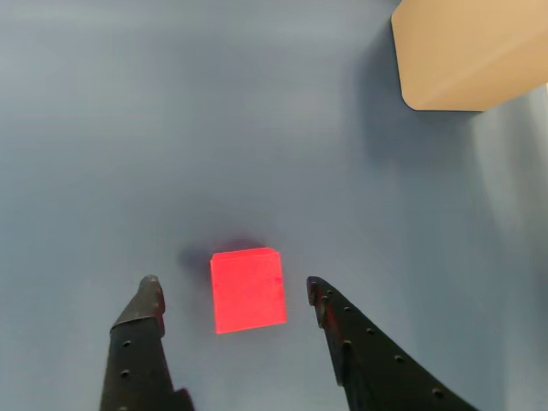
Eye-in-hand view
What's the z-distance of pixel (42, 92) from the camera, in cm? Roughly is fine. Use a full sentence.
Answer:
In camera coordinates, pixel (42, 92) has a depth of 15 centimeters.
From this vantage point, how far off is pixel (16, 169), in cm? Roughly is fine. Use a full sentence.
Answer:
From the viewpoint of this photo, pixel (16, 169) is 14 centimeters away.
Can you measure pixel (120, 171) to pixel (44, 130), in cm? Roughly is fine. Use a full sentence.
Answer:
The distance from pixel (120, 171) to pixel (44, 130) is 5 centimeters.
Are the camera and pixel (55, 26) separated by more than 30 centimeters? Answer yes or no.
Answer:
no
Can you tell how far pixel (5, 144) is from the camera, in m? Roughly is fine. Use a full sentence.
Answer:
Measured from the camera, pixel (5, 144) is 0.14 meters away.
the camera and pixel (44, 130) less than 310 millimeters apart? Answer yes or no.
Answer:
yes
